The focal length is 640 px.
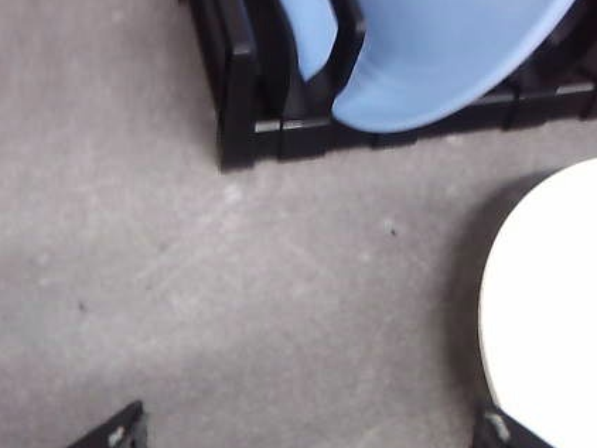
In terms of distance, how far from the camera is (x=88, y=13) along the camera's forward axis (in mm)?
351

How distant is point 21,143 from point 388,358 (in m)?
0.20

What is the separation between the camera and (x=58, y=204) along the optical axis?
295 millimetres

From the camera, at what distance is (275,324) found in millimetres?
284

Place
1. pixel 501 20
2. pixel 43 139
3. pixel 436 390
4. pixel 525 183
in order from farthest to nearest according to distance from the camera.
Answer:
pixel 525 183 > pixel 43 139 > pixel 436 390 > pixel 501 20

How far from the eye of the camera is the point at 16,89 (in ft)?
1.05

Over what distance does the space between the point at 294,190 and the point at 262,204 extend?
0.02 m

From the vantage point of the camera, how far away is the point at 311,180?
1.064 feet

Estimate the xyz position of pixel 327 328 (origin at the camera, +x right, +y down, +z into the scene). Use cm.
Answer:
(1.3, 4.7, 28.7)

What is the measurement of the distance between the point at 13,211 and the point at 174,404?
114 millimetres

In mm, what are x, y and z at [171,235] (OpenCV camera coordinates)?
(-58, 5, 297)

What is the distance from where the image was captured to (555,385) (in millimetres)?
285

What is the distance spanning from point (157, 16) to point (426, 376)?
9.30 inches

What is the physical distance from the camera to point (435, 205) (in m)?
0.33

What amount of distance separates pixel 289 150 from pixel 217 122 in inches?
1.62

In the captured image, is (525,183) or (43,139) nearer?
(43,139)

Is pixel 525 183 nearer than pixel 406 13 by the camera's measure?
No

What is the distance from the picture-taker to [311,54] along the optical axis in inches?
12.94

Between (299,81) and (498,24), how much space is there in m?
0.10

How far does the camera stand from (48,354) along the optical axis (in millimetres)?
262

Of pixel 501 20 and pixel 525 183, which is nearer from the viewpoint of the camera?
pixel 501 20

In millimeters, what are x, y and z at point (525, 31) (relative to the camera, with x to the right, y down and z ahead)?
(79, -66, 227)

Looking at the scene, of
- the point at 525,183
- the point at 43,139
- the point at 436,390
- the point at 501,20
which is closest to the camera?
the point at 501,20
